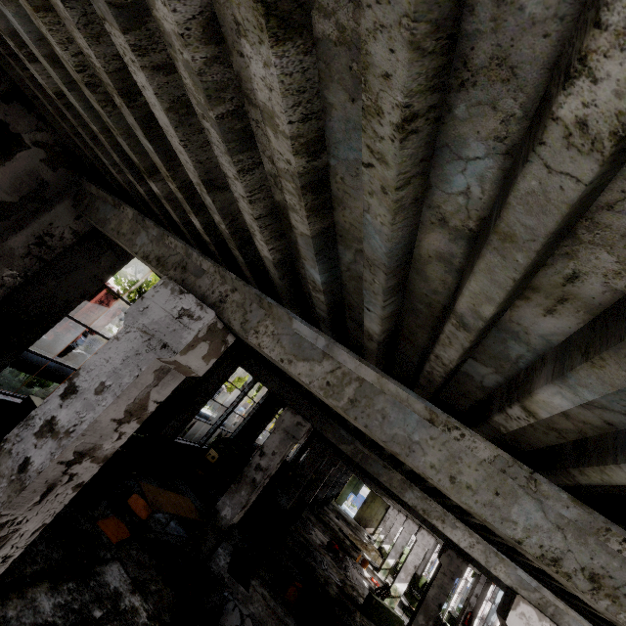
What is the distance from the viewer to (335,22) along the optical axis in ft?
3.40

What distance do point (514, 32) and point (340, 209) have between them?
1.05m

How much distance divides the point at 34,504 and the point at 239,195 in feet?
9.80

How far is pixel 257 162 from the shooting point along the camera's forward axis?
6.22 ft

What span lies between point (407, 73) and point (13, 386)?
11.1 m

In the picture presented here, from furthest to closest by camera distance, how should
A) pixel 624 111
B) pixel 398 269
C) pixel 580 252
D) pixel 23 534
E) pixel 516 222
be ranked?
pixel 23 534, pixel 398 269, pixel 580 252, pixel 516 222, pixel 624 111

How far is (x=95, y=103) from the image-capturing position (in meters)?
2.47

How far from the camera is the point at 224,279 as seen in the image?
3127 millimetres

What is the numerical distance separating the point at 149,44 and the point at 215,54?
1.74ft

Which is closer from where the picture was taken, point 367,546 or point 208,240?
point 208,240

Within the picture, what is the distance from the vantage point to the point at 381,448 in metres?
8.02

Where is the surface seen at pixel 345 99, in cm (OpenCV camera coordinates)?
(13, -84, 123)

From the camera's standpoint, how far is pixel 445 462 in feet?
7.11

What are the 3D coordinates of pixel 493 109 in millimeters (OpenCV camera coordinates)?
(540, -610, 937)

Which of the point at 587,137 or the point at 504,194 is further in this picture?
the point at 504,194

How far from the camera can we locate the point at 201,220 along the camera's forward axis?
310 centimetres

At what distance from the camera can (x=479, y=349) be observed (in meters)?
1.94

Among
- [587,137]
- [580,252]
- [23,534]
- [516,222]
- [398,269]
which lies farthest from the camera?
[23,534]

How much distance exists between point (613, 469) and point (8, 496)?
407cm

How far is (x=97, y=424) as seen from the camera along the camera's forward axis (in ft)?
8.72

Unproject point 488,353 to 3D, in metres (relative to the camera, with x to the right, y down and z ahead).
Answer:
(1.07, 0.25, 1.91)

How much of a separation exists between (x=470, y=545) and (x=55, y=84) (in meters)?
9.76

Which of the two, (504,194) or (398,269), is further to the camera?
(398,269)
